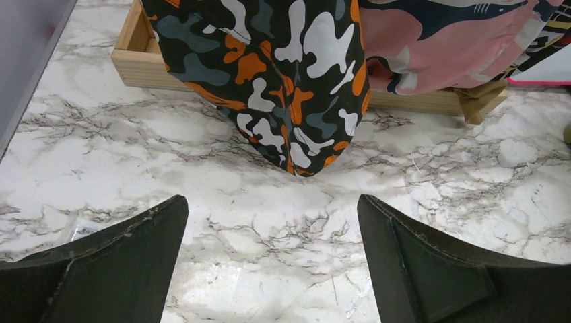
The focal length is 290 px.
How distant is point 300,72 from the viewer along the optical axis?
8.22 inches

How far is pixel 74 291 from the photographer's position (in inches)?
2.67

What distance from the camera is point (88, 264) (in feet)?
0.24

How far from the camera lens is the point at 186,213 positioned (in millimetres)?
147

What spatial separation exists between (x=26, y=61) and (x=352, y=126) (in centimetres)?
47.7

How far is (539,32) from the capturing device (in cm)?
24.3

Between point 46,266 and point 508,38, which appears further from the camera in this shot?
point 508,38

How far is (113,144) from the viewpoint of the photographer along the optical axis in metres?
0.37

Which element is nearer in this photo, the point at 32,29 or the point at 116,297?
the point at 116,297

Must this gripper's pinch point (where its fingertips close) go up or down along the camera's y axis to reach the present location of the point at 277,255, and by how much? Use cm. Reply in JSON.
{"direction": "down", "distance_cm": 8.6}

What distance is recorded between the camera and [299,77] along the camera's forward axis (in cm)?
21.2

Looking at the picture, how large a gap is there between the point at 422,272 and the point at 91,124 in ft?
1.41

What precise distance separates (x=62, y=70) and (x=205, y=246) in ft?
1.10

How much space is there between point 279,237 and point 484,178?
1.044ft

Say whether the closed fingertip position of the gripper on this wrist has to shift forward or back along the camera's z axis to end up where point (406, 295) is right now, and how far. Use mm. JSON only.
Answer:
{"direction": "back", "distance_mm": 57}

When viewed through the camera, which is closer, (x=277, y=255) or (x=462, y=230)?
(x=277, y=255)

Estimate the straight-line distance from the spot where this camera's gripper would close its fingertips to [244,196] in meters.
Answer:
0.22

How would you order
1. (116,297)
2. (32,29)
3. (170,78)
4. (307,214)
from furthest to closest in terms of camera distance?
(32,29) > (170,78) > (307,214) > (116,297)

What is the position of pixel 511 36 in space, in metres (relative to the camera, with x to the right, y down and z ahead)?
(0.190, -0.110, 0.245)

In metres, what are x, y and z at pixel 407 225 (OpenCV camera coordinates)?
(0.042, 0.021, 0.101)

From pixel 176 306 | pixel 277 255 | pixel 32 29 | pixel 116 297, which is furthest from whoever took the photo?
pixel 32 29

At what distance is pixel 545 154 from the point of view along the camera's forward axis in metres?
0.47

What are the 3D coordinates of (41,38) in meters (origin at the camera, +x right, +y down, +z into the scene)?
(-0.385, -0.197, 0.449)

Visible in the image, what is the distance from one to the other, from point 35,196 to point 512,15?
500mm

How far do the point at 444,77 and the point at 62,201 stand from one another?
445 mm

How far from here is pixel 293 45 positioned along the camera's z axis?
0.21 meters

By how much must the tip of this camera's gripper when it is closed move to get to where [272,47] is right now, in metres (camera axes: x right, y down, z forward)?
(-0.005, -0.111, 0.078)
